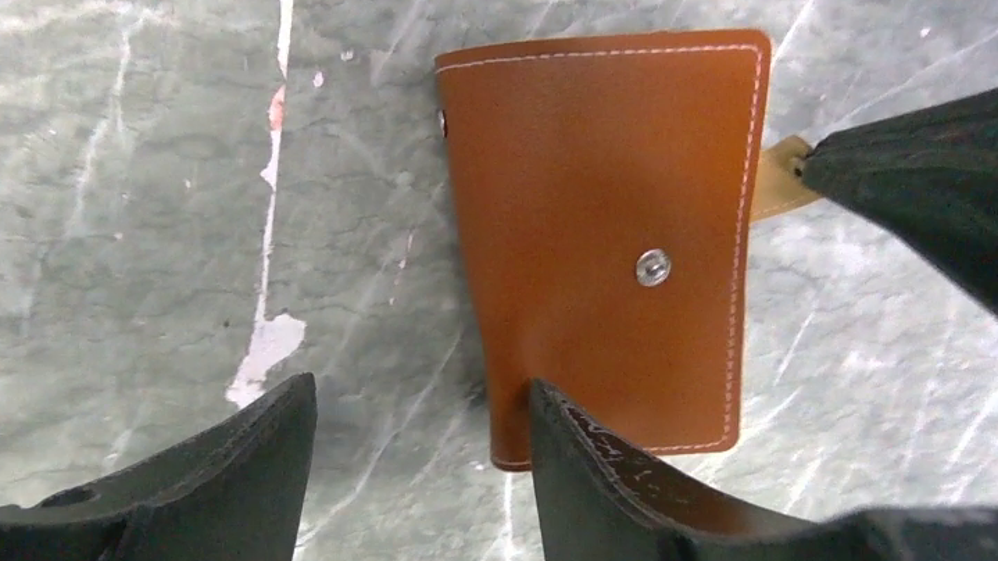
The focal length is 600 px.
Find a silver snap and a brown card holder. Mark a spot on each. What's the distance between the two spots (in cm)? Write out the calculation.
Silver snap: pixel (654, 265), depth ≈ 14.6 cm
Brown card holder: pixel (605, 127), depth ≈ 13.5 cm
Gap in the image plane ≈ 3.4 cm
Depth gap = 14.6 - 13.5 = 1.1 cm
Distance = √(gap in the image plane² + depth gap²) = √(3.4² + 1.1²) = 3.6 cm
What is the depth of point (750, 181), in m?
0.14
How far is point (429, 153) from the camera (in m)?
0.16
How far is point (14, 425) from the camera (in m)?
0.14
